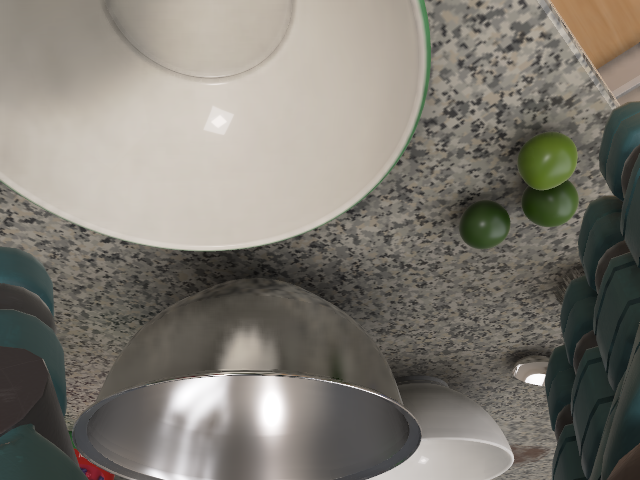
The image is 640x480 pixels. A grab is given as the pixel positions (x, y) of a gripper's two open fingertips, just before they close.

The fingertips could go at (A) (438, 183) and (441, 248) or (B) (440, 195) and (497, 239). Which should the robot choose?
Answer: B

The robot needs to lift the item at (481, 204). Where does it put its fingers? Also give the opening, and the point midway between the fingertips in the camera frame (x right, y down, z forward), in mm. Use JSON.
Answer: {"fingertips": [[438, 194], [525, 222]], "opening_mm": 59, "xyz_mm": [89, -17, 299]}

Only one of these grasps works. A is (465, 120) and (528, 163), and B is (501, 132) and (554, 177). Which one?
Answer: B

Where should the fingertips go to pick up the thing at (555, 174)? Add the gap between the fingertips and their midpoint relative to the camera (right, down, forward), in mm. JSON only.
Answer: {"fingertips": [[492, 123], [588, 167]], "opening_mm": 63, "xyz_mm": [108, -45, 265]}

